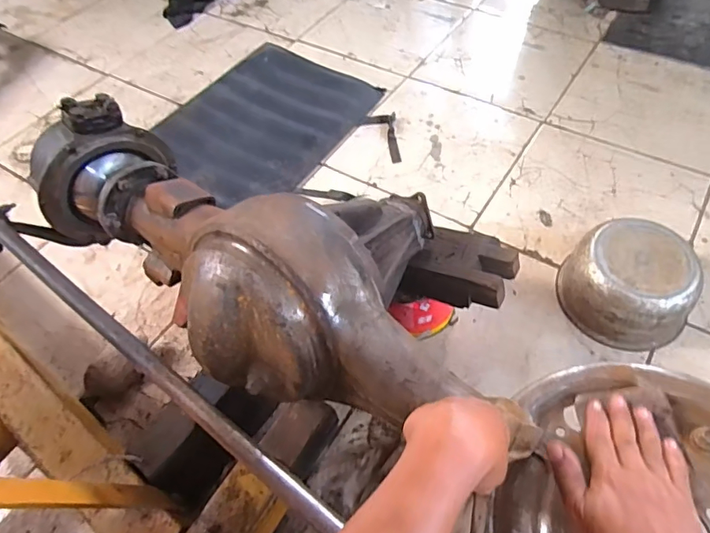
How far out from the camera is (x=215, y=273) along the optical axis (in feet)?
1.683

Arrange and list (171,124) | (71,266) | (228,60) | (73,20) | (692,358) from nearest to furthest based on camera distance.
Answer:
1. (692,358)
2. (71,266)
3. (171,124)
4. (228,60)
5. (73,20)

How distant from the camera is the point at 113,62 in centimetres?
149.5

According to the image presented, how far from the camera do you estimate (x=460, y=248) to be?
0.736 metres

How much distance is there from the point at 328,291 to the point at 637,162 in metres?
0.913

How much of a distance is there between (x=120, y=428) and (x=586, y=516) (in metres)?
0.765

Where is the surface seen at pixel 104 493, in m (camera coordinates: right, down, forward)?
(-0.256, 0.233, 0.518)

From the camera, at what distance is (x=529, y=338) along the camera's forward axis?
2.828 feet

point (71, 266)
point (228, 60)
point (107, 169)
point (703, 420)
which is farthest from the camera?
point (228, 60)

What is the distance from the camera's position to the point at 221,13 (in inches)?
62.94

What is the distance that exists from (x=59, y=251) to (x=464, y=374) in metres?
0.894

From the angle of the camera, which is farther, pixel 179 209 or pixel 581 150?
pixel 581 150

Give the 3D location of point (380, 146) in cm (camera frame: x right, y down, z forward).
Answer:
(6.5, -29.5, 118.0)

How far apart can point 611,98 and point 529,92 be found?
207 mm

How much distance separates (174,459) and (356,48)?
119.1 cm

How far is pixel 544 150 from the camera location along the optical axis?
1115mm

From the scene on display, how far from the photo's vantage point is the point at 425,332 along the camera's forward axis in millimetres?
858

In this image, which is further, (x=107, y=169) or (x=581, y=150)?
(x=581, y=150)

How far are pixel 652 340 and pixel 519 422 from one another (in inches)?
19.83

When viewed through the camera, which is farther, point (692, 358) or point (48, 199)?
point (692, 358)

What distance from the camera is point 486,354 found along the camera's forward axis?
0.858 meters

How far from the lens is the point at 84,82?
4.698 feet

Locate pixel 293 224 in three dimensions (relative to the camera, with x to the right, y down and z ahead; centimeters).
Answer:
(-6.4, -4.5, 52.1)
